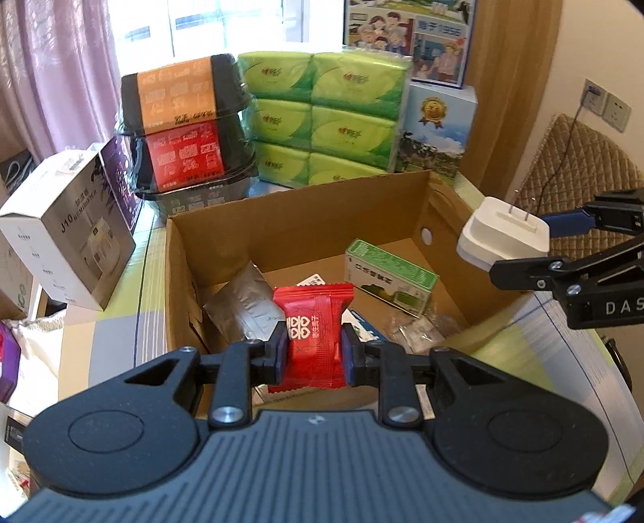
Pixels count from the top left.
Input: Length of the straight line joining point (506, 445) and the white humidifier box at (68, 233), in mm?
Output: I'd say 407 mm.
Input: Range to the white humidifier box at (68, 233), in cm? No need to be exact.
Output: Depth: 27 cm.
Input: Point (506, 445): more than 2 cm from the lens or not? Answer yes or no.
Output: Yes
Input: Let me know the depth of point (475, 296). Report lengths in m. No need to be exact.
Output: About 0.34 m.
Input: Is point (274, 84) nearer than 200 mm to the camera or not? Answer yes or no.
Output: No
